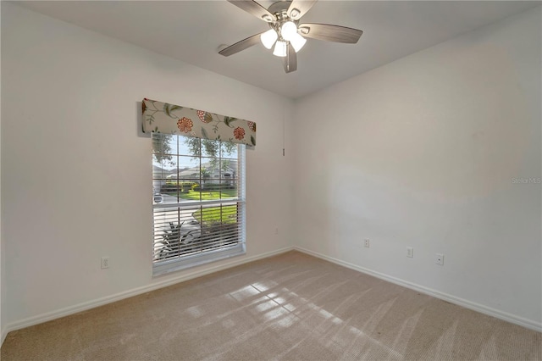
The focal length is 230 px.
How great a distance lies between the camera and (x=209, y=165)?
3086 mm

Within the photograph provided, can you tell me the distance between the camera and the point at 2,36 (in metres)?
1.86

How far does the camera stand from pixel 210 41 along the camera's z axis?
2.35 meters

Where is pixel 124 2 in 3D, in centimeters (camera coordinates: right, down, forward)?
(-116, -141, 186)

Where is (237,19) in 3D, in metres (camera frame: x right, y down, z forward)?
(-0.29, -1.39, 2.04)

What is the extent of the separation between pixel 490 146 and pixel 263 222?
2730 millimetres

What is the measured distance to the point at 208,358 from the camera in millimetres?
1621

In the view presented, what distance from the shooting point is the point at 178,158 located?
279cm

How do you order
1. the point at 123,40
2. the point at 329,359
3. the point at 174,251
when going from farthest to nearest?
1. the point at 174,251
2. the point at 123,40
3. the point at 329,359

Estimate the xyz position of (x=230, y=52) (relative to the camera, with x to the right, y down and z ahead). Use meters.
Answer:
(-0.35, -1.10, 2.02)

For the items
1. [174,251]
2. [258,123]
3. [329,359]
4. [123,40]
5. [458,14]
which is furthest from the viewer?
[258,123]

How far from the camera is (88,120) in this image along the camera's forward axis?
220 centimetres

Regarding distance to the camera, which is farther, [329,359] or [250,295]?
[250,295]

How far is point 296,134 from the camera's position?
3.93 meters

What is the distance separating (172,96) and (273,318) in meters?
2.55

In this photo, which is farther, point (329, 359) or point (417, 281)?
point (417, 281)

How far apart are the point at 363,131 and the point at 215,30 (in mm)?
2072

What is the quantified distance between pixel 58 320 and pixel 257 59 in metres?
3.14

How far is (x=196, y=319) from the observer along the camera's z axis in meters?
2.05

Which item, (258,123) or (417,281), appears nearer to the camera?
(417,281)

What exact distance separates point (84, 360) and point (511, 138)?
12.2 feet

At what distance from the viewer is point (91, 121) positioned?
2219 mm

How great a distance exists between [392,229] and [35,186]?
356 centimetres
